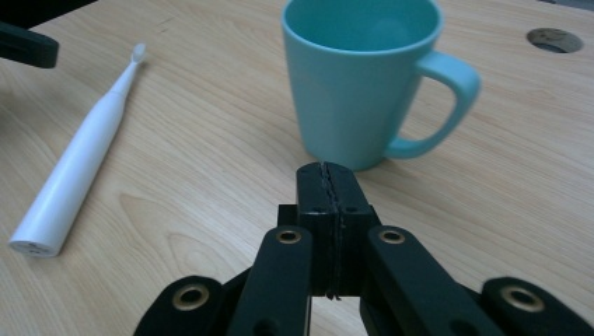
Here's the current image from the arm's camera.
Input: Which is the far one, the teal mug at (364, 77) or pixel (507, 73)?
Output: pixel (507, 73)
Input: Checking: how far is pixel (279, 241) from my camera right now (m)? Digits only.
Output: 0.069
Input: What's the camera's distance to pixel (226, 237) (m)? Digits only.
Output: 0.198
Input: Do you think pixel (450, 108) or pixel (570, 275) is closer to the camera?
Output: pixel (570, 275)
